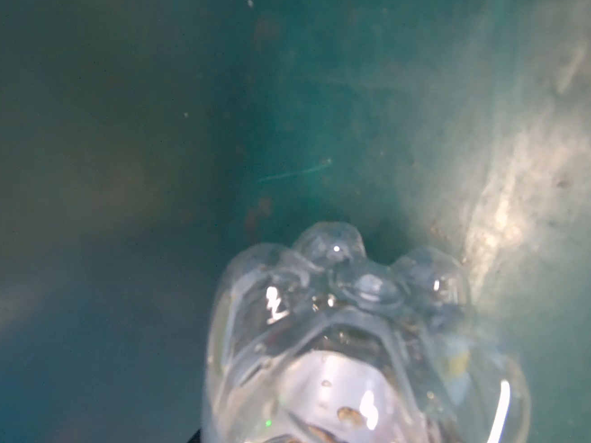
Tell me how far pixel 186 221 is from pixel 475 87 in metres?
0.089

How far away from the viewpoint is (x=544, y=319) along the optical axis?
81 mm

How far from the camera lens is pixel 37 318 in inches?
5.28

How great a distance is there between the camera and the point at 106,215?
0.359 ft

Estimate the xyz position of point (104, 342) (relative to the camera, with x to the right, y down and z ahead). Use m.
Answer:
(-0.080, 0.049, 0.129)

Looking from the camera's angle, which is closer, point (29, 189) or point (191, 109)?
point (191, 109)

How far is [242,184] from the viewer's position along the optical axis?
3.68 inches

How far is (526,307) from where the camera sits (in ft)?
0.267

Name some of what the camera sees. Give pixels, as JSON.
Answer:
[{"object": "clear bottle", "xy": [358, 365]}]

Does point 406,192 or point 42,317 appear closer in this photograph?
point 406,192

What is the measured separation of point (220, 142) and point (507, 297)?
0.307 ft

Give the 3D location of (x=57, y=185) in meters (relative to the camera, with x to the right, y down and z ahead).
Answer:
(-0.080, -0.011, 0.111)

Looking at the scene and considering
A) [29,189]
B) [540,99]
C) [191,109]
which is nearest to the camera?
[540,99]

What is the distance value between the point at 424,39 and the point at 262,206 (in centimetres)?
5.7

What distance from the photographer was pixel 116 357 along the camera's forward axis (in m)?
0.130

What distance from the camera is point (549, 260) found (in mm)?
77

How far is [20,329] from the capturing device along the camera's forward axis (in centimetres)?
13.9
